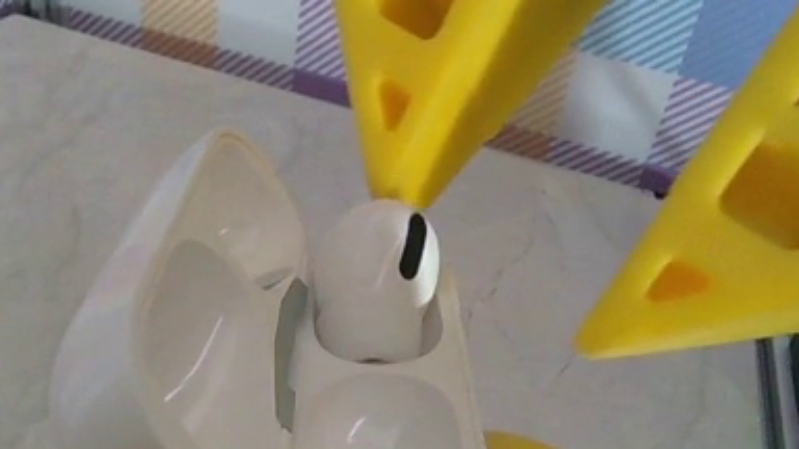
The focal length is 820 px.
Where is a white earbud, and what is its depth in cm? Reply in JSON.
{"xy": [377, 258], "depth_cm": 9.5}
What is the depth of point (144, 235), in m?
0.076
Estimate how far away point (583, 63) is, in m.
0.728
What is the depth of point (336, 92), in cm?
82.7
